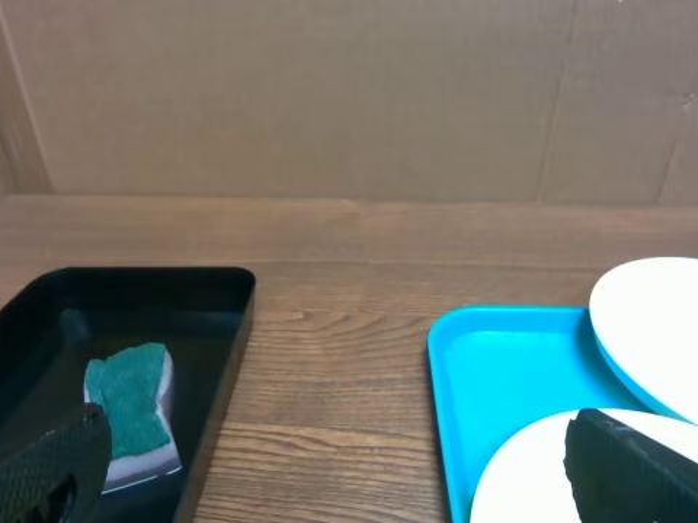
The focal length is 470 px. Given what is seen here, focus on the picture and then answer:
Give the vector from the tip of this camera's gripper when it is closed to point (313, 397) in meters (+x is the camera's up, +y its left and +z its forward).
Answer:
(-0.059, 0.021, 0.227)

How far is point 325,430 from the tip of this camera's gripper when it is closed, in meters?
0.215

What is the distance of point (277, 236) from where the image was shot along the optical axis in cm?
53.1

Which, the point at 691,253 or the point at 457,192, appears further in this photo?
the point at 457,192

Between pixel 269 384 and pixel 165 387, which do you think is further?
pixel 269 384

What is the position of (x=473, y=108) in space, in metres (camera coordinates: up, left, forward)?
(0.181, -0.146, 0.560)

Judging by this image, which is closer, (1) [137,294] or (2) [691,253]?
(1) [137,294]

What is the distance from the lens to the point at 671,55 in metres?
0.516

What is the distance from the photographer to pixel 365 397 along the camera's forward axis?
0.321m

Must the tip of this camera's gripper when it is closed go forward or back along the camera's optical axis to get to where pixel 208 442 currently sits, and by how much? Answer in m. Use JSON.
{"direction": "forward", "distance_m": 0.169}

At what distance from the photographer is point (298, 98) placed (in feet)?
1.878

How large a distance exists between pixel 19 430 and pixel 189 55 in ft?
1.455

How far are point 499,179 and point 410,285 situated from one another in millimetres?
241

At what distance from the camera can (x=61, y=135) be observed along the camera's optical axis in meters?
0.624

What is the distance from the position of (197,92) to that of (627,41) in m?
0.495

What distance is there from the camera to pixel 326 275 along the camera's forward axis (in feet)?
1.503

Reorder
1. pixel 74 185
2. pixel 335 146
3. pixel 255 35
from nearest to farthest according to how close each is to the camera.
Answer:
1. pixel 255 35
2. pixel 335 146
3. pixel 74 185

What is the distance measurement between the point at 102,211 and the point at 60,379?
0.323 m

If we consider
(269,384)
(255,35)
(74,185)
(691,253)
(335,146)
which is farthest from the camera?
(74,185)

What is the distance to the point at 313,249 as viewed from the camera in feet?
1.659

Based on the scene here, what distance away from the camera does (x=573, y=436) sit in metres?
0.095

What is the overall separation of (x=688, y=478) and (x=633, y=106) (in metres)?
0.590

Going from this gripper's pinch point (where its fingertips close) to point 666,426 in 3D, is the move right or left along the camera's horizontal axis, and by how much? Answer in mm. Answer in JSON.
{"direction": "right", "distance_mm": 181}

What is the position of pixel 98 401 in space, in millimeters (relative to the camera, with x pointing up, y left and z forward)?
(-84, 150, 277)

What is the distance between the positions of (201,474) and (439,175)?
45.8cm

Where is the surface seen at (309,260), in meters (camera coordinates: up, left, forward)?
(0.001, 0.041, 0.484)

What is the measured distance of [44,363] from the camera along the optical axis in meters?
0.349
